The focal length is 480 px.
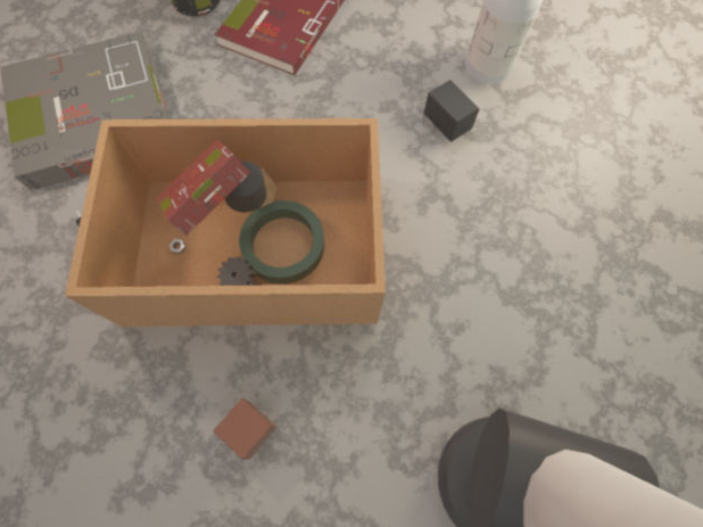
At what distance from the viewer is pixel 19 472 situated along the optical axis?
0.50 m

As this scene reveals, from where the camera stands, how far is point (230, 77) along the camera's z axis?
0.69 metres

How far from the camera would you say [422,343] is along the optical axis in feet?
1.83

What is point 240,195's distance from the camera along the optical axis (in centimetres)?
51.4

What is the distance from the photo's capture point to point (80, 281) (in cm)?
46.0

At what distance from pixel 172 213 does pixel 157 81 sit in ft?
1.00

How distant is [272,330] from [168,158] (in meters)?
0.24

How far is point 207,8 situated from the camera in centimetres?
72.5

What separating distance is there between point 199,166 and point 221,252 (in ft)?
0.42

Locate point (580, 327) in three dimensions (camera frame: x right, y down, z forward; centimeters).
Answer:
(27.0, 7.5, 56.7)

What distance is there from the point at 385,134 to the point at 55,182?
44.0 cm

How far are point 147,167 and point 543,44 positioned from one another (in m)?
0.60

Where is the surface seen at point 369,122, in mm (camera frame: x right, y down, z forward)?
(19, -154, 524)

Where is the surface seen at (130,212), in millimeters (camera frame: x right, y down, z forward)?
(-263, -61, 569)

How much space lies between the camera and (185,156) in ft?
1.88

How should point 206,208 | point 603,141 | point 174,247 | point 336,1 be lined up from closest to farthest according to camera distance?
point 206,208, point 174,247, point 603,141, point 336,1

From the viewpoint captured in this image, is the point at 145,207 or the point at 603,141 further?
the point at 603,141

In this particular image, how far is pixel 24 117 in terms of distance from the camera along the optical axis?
623 mm

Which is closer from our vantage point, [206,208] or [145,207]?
[206,208]

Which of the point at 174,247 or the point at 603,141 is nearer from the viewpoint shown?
the point at 174,247

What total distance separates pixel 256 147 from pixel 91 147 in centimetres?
22.4

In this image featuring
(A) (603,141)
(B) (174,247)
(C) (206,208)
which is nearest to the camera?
(C) (206,208)

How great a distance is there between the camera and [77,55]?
26.03 inches
